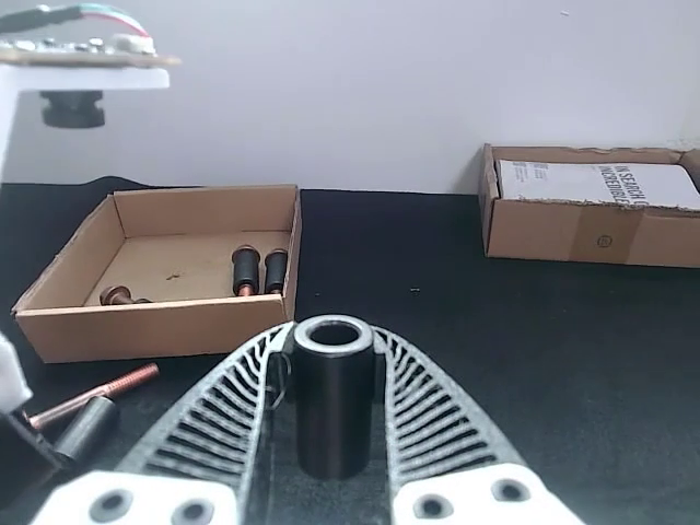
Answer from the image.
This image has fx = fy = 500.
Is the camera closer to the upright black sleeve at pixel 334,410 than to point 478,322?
yes
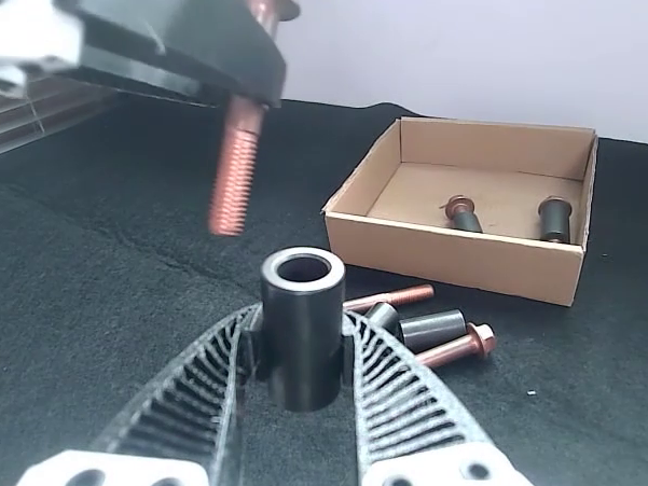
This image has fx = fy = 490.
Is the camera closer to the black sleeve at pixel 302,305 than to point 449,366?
yes
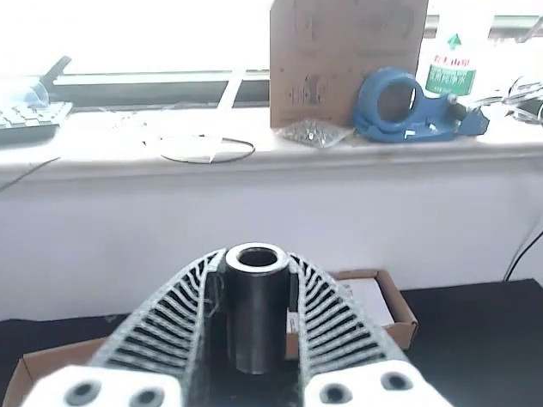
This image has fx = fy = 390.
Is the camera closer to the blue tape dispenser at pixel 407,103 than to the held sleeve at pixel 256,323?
no
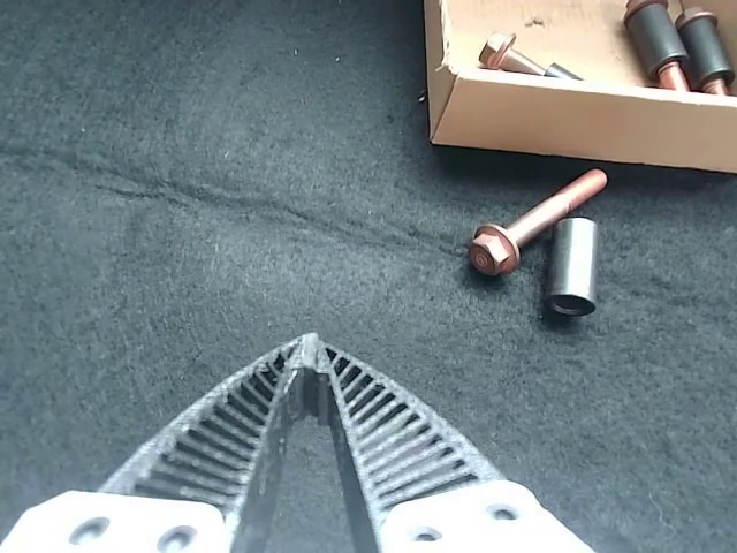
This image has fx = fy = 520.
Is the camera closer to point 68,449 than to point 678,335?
yes
